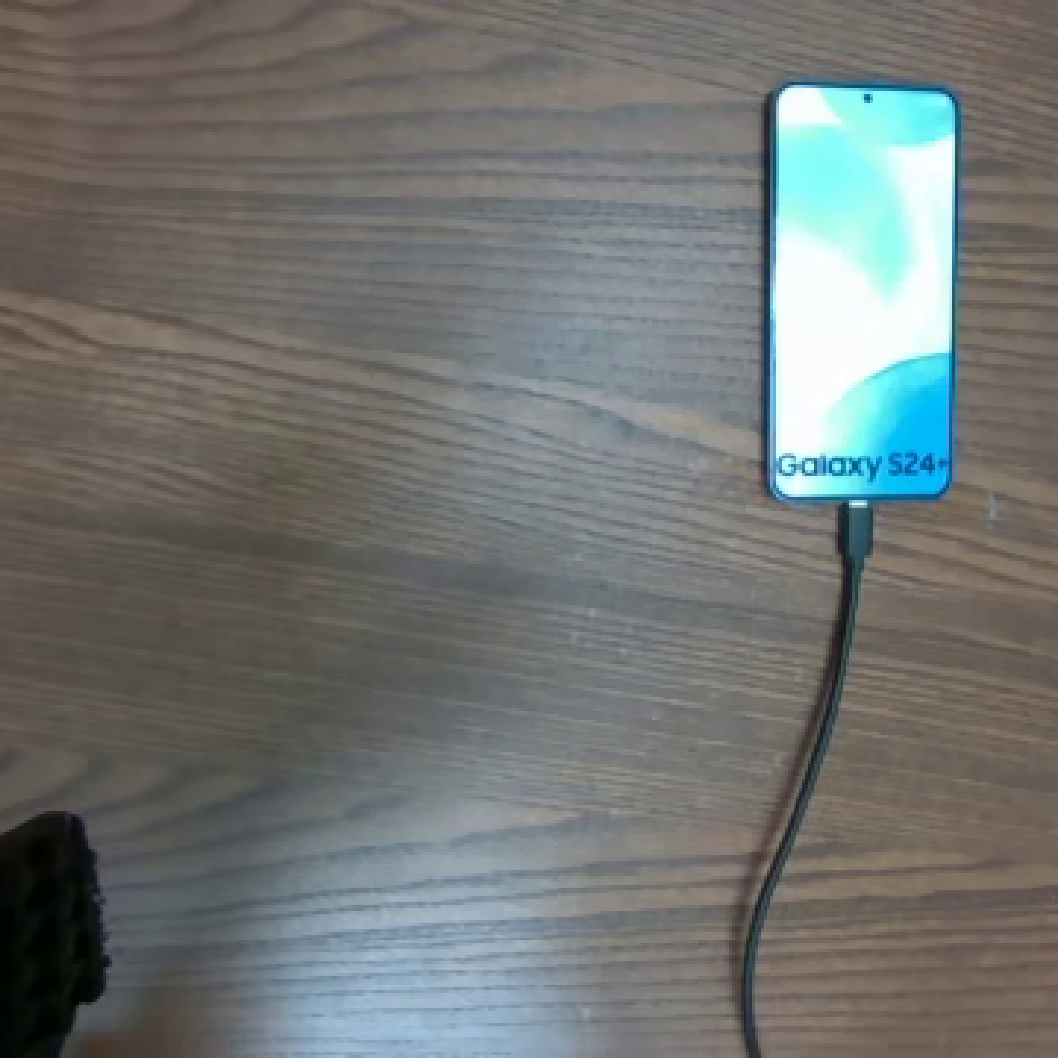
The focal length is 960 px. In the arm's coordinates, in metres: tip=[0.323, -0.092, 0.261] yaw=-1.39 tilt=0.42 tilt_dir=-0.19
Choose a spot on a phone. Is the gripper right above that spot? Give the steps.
Phone: pixel (862, 136)
Going straight down, the gripper lands at: (441, 576)
Gap right in the image: about 0.157 m
Gap up in the image: about 0.168 m
Image right, in the arm's axes = (cos(yaw), sin(yaw)) = (cos(-1.39), sin(-1.39)) = (0.180, -0.984)
Image up, in the arm's axes = (-sin(yaw), cos(yaw)) = (0.984, 0.180)
Move = gap right * image right + gap up * image up = 0.157 * (0.180, -0.984) + 0.168 * (0.984, 0.180) = (0.194, -0.124) m
Target = tip + move = (0.323, -0.092) + (0.194, -0.124) = (0.517, -0.216) m
Distance to move = sqrt(0.194^2 + (-0.124)^2) = 0.230 m
Lined up (within 0.02 m)? 0.230 >= 0.02, so no
